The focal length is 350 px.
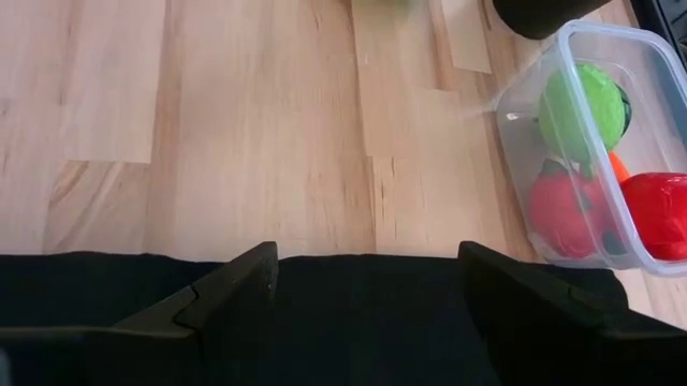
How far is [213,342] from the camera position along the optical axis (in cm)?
6.2

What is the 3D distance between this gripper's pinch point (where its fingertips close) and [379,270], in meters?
0.116

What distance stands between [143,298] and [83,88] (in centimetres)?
13.3

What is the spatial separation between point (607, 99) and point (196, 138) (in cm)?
26.6

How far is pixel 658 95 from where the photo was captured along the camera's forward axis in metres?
0.262

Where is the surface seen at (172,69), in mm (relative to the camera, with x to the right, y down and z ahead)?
(-110, -82, 225)

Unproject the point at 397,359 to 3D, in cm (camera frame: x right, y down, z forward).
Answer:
(3.3, 9.8, 20.8)

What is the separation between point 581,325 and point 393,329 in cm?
16.3

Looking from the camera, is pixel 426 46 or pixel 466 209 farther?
pixel 426 46

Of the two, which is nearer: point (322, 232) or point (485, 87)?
point (322, 232)

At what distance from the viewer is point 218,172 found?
0.215m

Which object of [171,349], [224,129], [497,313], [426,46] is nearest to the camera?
[171,349]

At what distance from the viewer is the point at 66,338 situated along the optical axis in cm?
3.4

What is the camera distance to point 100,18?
22.0cm

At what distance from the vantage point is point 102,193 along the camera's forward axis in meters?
0.191

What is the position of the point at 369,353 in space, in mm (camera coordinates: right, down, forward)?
(16, 92, 203)

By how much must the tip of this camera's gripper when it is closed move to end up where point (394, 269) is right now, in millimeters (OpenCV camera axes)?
(23, 29, 116)

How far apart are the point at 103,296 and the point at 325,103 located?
0.582 feet

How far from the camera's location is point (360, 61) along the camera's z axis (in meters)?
0.276

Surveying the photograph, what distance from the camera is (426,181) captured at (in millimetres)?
262

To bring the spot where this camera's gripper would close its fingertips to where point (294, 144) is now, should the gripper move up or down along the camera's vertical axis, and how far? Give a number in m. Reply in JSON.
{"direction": "up", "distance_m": 0.053}

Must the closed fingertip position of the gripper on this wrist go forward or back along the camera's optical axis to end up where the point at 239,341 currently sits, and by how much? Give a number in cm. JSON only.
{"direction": "back", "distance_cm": 3.4}

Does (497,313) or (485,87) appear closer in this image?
(497,313)

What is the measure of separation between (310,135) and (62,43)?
159mm

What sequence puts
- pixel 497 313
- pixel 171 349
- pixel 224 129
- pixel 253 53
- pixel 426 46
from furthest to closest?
pixel 426 46, pixel 253 53, pixel 224 129, pixel 497 313, pixel 171 349

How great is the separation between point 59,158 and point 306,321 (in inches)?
6.42

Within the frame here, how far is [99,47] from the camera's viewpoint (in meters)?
0.214
